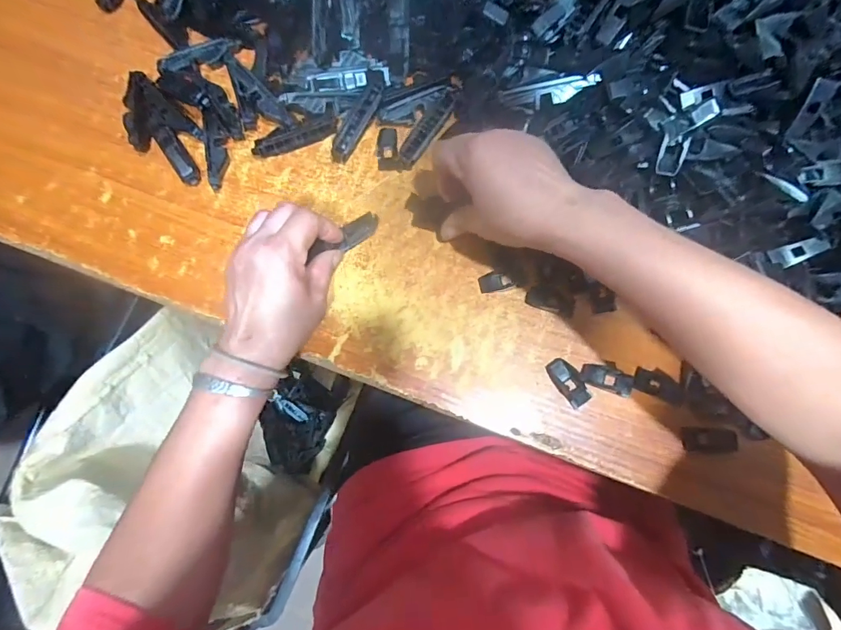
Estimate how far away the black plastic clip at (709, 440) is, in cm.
34.0
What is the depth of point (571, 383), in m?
0.349
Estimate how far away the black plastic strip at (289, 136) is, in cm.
39.4
